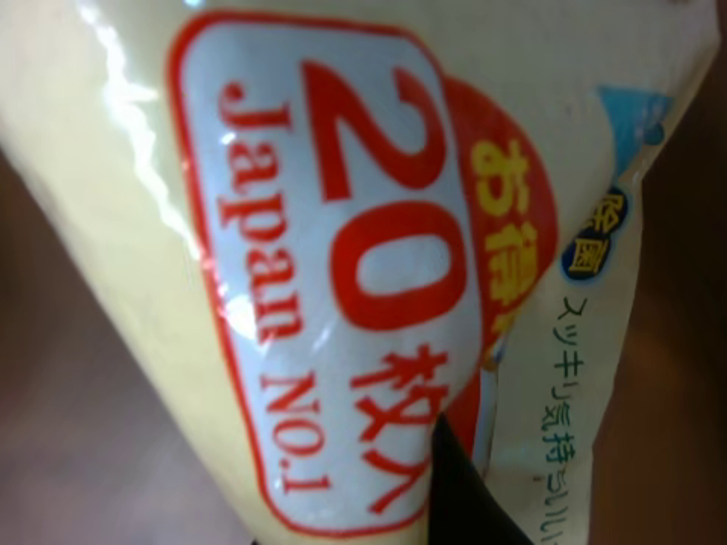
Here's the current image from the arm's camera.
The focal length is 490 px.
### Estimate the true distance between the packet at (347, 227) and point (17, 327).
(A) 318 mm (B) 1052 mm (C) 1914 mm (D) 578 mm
(A) 318 mm

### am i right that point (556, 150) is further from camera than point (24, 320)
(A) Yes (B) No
(B) No

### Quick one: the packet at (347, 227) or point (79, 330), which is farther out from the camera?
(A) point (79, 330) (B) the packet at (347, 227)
(A) point (79, 330)

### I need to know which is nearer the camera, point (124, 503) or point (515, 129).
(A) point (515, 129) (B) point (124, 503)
(A) point (515, 129)

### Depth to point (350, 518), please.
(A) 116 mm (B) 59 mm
(B) 59 mm

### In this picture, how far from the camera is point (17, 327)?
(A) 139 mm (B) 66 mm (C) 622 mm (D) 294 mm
(D) 294 mm

